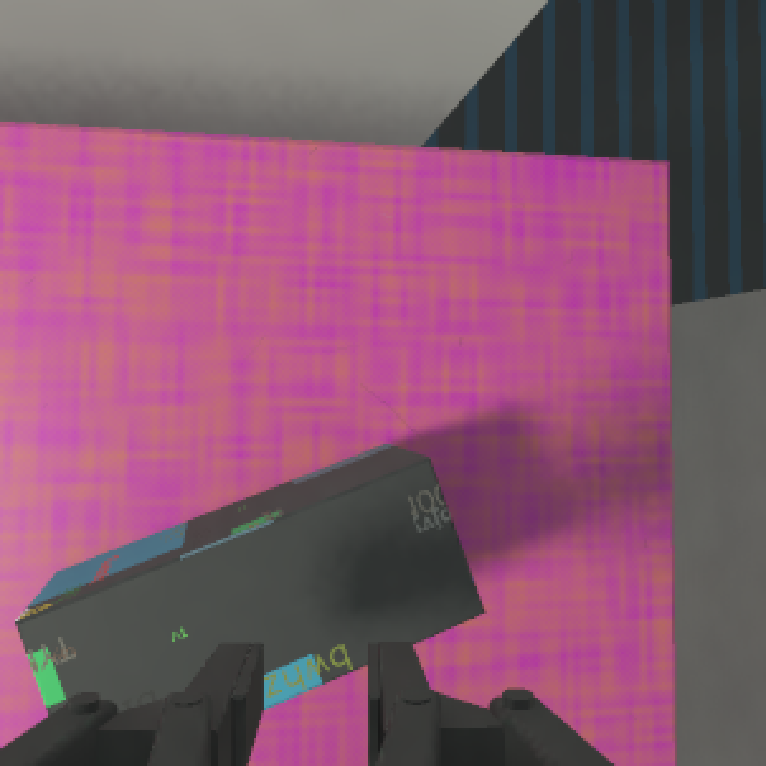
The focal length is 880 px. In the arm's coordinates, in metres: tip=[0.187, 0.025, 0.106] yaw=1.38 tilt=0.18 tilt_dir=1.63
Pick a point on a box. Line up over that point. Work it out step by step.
Box: pixel (259, 587)
Going straight down, the gripper lands at: (296, 623)
Error right in the image ≈ -0.009 m
Error up in the image ≈ 0.008 m
Image right, in the arm's axes = (cos(yaw), sin(yaw)) = (cos(1.38), sin(1.38)) = (0.190, 0.982)
Image up, in the arm's axes = (-sin(yaw), cos(yaw)) = (-0.982, 0.190)
Move = error right · image right + error up · image up = -0.009 · (0.190, 0.982) + 0.008 · (-0.982, 0.190) = (-0.010, -0.007) m
Goal = tip + move = (0.187, 0.025) + (-0.010, -0.007) = (0.177, 0.018) m
Length of the move = √((-0.010)² + (-0.007)²) = 0.012 m
Lined up before moving (within 0.02 m)? 0.012 < 0.02, so yes
